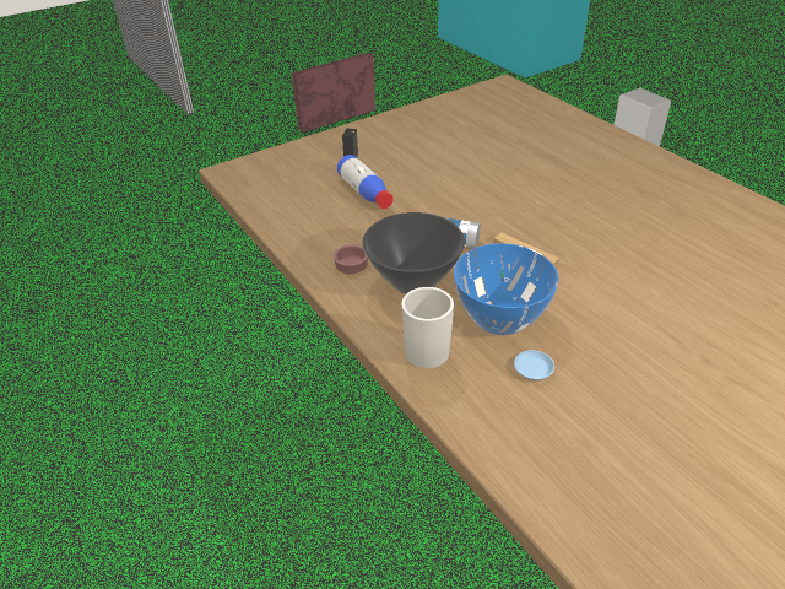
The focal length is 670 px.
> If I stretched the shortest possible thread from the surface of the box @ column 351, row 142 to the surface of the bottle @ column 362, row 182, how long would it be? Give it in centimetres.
4cm
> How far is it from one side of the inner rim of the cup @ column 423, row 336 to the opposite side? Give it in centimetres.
6cm
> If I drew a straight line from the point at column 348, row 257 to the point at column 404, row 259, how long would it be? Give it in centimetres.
9cm
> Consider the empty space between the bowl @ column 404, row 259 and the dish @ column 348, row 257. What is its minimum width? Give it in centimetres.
3cm
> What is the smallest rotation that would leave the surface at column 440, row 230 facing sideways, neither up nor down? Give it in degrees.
23 degrees
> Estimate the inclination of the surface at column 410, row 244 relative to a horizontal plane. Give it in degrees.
59 degrees
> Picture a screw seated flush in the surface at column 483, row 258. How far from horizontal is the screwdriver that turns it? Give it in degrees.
13 degrees
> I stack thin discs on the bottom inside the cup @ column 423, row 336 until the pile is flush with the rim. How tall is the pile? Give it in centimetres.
9cm
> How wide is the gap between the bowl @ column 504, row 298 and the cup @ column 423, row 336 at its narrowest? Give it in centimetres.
3cm
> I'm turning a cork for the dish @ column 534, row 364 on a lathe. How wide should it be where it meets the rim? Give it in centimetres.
5cm
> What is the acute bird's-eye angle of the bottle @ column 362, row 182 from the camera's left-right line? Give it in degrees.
60 degrees
